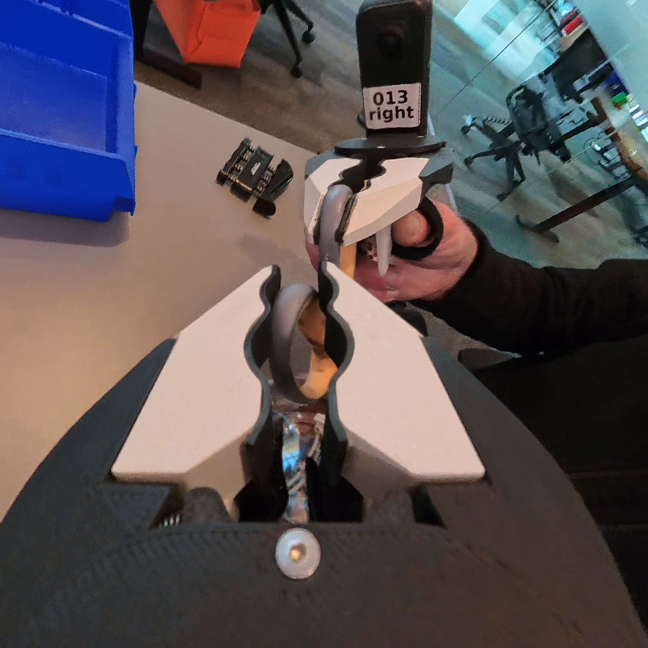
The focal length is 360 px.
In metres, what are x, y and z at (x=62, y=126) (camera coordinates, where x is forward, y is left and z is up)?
(0.319, 0.252, 0.190)

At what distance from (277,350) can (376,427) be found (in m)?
0.056

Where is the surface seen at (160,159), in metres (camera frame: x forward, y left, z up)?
(0.371, 0.179, 0.181)

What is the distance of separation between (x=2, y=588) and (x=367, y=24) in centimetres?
28.4

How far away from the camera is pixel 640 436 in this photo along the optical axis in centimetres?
35.4

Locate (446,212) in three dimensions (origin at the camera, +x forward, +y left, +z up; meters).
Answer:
(0.237, -0.079, 0.074)

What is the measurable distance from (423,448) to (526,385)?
1.412ft

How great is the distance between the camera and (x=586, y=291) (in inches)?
16.76

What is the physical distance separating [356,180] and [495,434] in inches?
7.05

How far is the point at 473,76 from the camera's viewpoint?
3.506 meters

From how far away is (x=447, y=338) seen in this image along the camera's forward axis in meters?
1.729

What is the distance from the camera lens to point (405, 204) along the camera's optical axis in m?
0.181

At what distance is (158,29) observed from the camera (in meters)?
1.443

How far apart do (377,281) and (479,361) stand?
476 mm

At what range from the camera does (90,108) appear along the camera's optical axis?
0.341m

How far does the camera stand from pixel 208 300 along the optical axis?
350 mm

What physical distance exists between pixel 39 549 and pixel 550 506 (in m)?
0.079

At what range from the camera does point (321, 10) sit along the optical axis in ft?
7.520
